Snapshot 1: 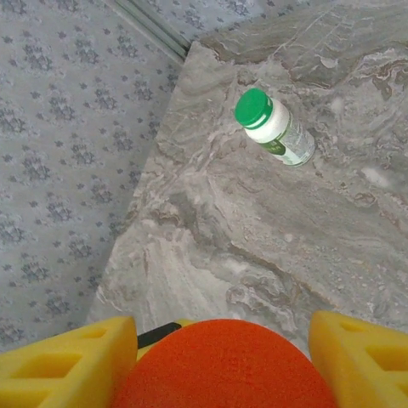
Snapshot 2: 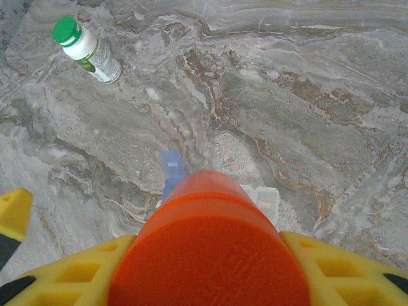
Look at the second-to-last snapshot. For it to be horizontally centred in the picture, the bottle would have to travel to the left.
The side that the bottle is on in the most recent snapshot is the left.
